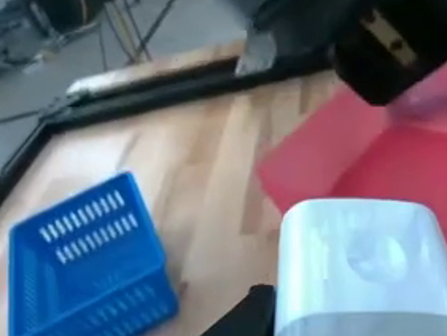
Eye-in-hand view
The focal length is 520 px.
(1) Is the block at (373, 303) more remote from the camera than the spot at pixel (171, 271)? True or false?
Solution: False.
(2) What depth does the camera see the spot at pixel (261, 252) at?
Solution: About 0.418 metres.
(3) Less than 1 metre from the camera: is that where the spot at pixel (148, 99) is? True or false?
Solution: True.
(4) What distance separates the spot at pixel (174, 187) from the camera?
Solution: About 0.549 metres.
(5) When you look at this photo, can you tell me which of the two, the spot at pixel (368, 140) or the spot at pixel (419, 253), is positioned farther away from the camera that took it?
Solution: The spot at pixel (368, 140).
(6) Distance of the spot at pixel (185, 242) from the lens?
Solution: About 0.466 metres.
